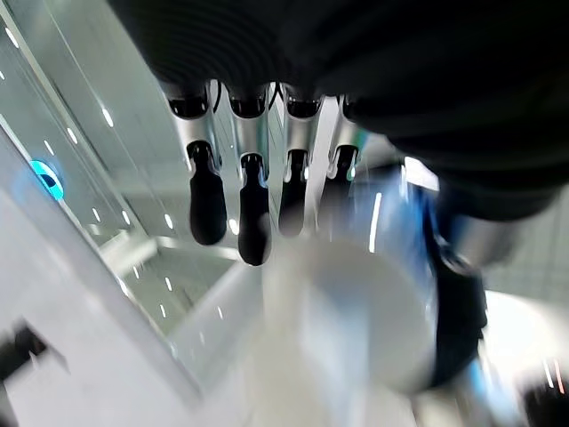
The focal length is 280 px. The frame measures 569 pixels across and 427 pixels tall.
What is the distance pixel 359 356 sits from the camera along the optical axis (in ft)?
0.559

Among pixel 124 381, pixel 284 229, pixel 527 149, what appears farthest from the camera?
pixel 124 381

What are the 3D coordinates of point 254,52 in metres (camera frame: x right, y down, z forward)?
(-0.008, -0.041, 0.062)

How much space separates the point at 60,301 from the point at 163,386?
268mm

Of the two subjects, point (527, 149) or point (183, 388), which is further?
point (183, 388)

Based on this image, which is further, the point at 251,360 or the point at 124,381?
the point at 124,381

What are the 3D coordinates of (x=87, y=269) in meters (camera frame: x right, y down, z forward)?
(-0.326, 0.061, 0.437)

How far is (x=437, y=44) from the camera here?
5.0cm

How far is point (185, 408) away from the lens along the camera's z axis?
23.52 inches

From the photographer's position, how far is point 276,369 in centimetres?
17.9

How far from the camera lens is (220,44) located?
0.062m

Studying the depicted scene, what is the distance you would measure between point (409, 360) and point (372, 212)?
0.101 metres

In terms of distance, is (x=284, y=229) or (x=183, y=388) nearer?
(x=284, y=229)

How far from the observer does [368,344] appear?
171 mm

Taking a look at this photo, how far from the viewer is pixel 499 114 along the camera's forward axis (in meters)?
0.053

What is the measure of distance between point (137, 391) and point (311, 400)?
489 millimetres

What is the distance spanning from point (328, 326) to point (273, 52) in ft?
0.491

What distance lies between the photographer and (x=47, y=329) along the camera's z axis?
39.6cm

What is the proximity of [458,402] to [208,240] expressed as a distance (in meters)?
0.266

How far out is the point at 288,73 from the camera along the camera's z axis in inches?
2.59

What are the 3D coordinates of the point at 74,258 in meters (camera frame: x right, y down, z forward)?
(-0.335, 0.041, 0.421)

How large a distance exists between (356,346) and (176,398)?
571 mm

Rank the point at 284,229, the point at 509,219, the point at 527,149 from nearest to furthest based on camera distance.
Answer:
1. the point at 527,149
2. the point at 509,219
3. the point at 284,229
